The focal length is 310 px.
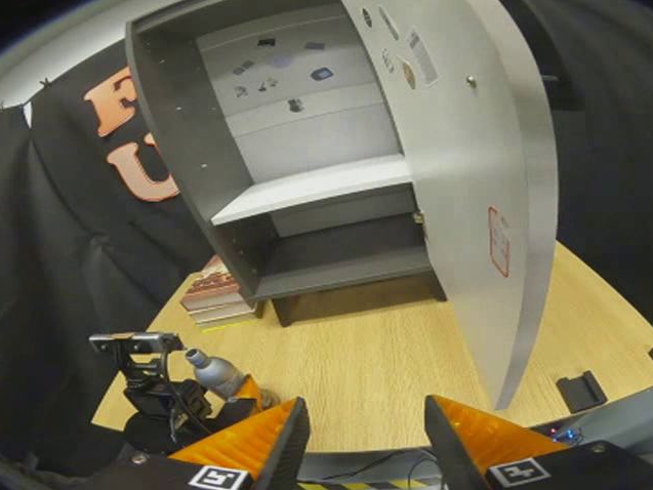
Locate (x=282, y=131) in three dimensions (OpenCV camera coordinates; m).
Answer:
(-0.126, -0.359, 0.792)

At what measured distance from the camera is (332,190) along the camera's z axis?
1.840 feet

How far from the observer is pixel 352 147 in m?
0.821

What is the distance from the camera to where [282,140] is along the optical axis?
809 millimetres

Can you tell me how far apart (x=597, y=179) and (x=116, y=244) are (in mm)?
1889

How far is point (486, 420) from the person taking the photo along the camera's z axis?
3.75 inches

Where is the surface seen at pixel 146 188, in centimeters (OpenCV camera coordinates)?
(-66.3, -26.8, 96.6)

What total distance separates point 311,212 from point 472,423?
0.897 m

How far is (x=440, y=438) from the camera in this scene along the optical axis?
104 millimetres

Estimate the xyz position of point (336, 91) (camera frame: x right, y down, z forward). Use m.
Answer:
(0.014, -0.475, 0.728)

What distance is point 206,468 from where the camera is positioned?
64 mm

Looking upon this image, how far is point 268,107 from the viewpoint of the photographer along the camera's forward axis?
748 millimetres

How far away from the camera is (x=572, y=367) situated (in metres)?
0.373

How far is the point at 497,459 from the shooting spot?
0.066m
